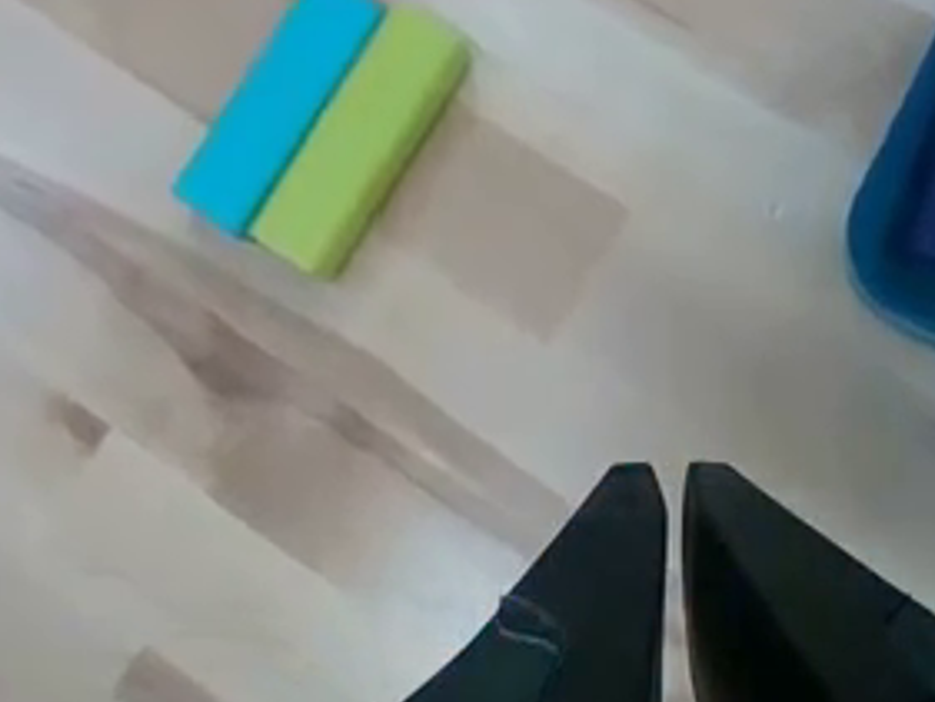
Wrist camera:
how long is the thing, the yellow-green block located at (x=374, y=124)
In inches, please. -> It measures roughly 3.0 inches.
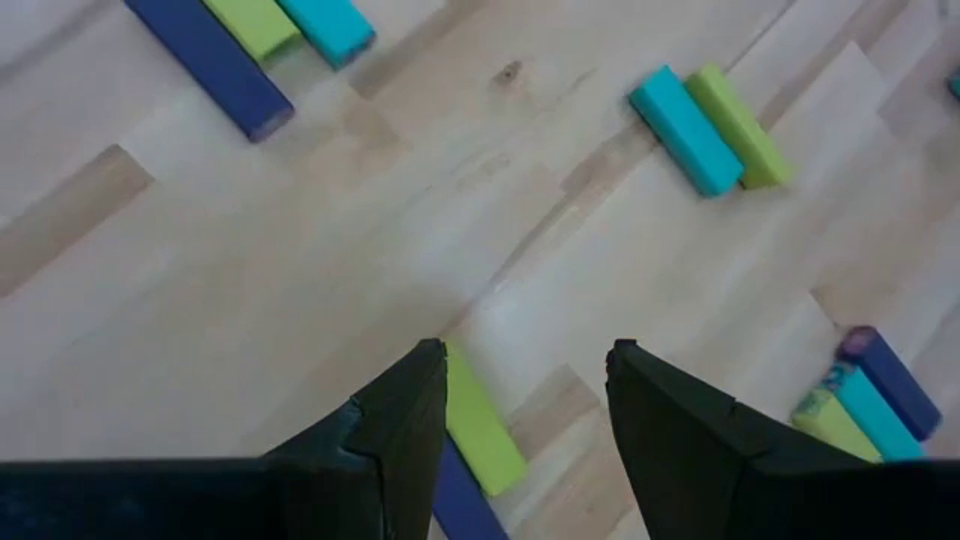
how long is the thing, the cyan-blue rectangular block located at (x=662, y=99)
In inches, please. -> It measures roughly 3.0 inches.
